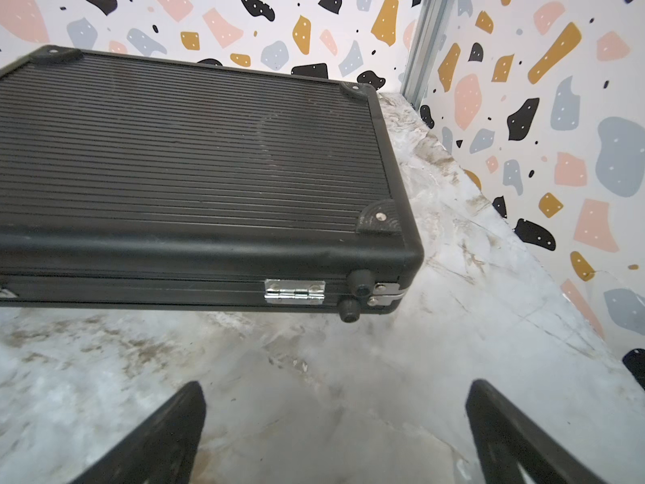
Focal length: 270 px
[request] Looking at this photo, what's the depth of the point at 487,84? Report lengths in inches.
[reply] Approximately 12.6 inches
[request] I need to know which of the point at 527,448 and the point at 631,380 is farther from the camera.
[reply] The point at 631,380
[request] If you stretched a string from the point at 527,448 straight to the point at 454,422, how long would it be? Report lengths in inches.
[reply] Approximately 3.8 inches
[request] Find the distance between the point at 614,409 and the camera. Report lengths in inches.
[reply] Approximately 6.1 inches
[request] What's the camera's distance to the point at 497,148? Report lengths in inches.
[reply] Approximately 12.4 inches
